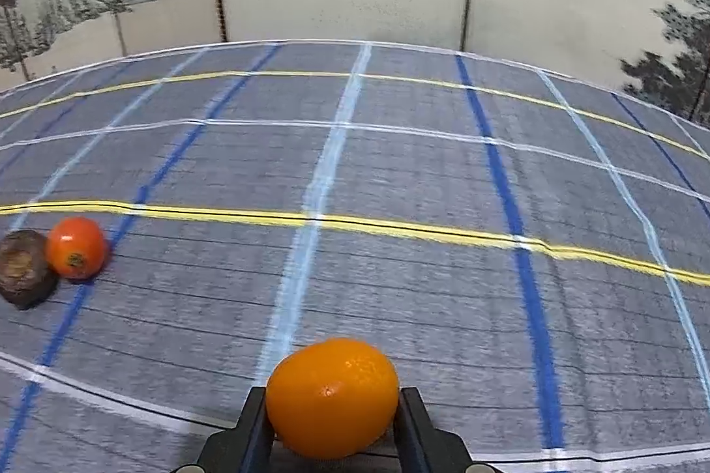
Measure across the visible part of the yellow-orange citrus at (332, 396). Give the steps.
True size ≈ 3.2 cm
Edges: (314, 344), (352, 455)
Apparent size = sqrt((352 - 314)^2 + (455 - 344)^2) = 117 px
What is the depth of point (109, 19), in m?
0.84
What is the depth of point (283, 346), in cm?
15.1
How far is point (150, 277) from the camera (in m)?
0.18
